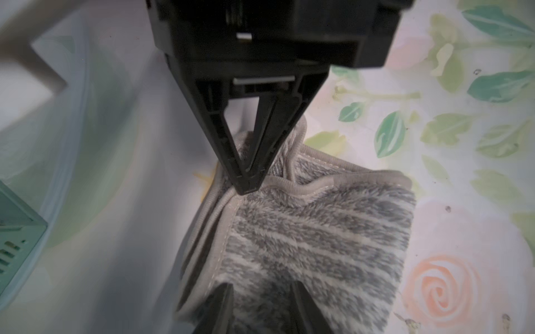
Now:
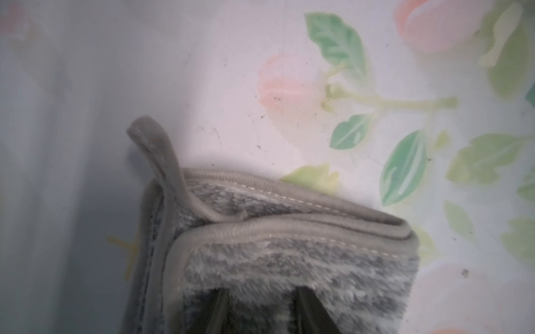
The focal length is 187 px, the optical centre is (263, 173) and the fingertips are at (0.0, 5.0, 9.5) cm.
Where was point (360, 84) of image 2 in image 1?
[356, 85]
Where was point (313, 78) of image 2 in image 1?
[327, 83]
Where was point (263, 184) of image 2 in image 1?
[300, 147]
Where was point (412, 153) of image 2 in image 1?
[394, 125]
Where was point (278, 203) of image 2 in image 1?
[309, 161]
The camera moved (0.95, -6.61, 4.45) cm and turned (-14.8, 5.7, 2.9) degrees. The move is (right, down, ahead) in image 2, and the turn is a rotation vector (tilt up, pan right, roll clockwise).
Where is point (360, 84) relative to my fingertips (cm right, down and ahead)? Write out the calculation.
In image 1: (356, 85)
Lens distortion: small, but non-square pixels can throw off triangulation
Depth by eye ≈ 8.9 cm
Right of the camera ≈ 4.6 cm
Down from the camera ≈ -4.0 cm
Offset = (right, down, depth) − fingertips = (4.6, -4.0, 8.9) − (0.0, 5.0, 9.5) = (4.6, -9.0, -0.6) cm
Between the fingers? no
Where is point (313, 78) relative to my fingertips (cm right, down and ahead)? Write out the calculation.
In image 1: (327, 83)
Lens distortion: small
Corrected for the turn = (327, 83) rotated by (14.8, -5.7, -2.9) degrees = (310, 14)
Parallax in y = 14 − 78 = -64 px
Pixels from centre = 14 − 173 = -159 px
Depth = (focal length × move down − pixels from centre × move ahead) ÷ parallax = (187 × (-6.61) − (-159) × 4.45) ÷ (-64) = (-1236.07 − (-707.55)) ÷ (-64) = -528.52 ÷ (-64) = 8.3 cm
Right of the camera ≈ 2.2 cm
Down from the camera ≈ -4.0 cm
Offset = (right, down, depth) − fingertips = (2.2, -4.0, 8.3) − (0.0, 5.0, 9.5) = (2.2, -9.0, -1.2) cm
Between the fingers? no
